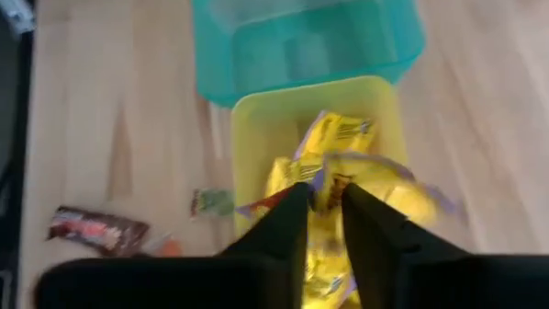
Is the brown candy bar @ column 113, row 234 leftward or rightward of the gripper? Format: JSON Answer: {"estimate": "left"}
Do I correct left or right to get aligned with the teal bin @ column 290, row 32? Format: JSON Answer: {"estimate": "left"}
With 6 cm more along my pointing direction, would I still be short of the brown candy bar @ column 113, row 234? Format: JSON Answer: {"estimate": true}
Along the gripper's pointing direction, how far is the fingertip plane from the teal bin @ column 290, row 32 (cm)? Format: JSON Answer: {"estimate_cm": 24.8}
